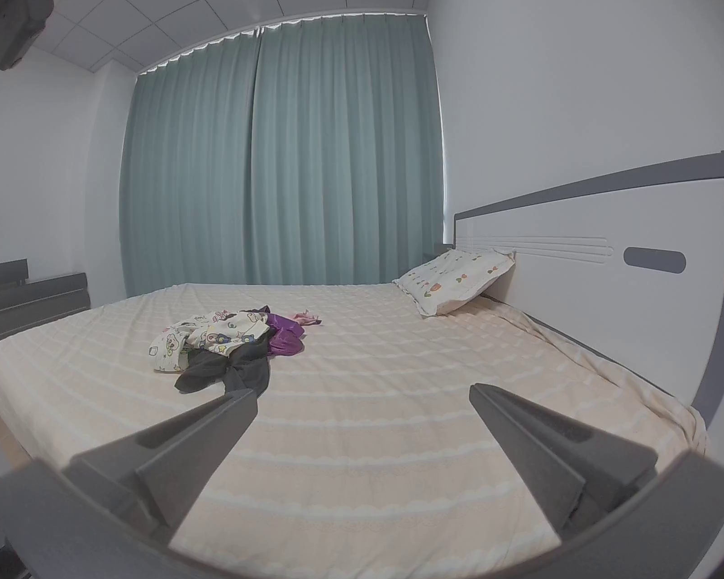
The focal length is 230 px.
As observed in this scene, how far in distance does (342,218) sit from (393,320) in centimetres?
117.2

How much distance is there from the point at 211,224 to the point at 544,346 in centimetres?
228.2

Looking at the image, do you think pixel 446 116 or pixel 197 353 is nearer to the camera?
pixel 197 353

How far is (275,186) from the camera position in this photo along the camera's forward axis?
67.05 inches

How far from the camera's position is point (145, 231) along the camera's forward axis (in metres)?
1.79

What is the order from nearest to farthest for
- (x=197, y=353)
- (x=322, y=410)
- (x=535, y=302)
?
1. (x=322, y=410)
2. (x=197, y=353)
3. (x=535, y=302)

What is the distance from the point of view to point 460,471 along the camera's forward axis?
24.9cm

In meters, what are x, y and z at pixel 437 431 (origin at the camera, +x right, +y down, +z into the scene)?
(0.118, 0.222, 0.329)

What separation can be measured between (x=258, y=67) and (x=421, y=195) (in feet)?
6.22

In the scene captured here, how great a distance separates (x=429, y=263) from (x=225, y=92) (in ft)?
7.62

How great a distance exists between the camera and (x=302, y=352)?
60.8cm

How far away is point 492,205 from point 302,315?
94.2cm

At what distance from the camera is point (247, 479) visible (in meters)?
0.24

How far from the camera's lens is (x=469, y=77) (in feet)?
3.17

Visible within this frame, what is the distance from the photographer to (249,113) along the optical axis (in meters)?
1.58

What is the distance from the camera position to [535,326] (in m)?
0.65

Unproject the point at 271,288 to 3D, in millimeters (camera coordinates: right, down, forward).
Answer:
(-571, 0, 1423)

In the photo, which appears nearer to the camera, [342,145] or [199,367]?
[199,367]

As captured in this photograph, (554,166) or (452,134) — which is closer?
(554,166)

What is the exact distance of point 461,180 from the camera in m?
1.33

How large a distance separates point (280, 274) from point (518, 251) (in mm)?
1652

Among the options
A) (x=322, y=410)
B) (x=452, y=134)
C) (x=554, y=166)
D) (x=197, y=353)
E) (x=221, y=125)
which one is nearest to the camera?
(x=322, y=410)

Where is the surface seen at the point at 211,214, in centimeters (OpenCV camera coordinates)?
(-129.8, -63.4, 174.1)
